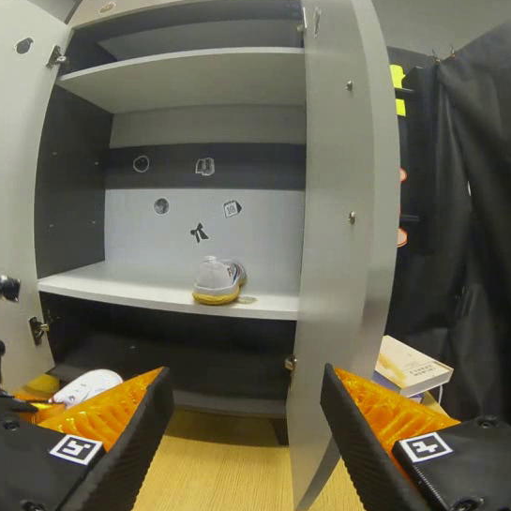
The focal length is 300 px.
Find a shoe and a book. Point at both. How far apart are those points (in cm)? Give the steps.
Shoe: at (221, 272), depth ≈ 41.7 cm
Book: at (413, 373), depth ≈ 54.9 cm
Offset in the image plane ≈ 50.2 cm
Depth offset = 54.9 - 41.7 = 13.2 cm
Total distance = √(offset in the image plane² + depth offset²) = √(50.2² + 13.2²) = 51.9 cm
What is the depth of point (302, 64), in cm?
41.9
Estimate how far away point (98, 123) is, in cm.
61.7
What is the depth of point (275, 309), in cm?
41.2
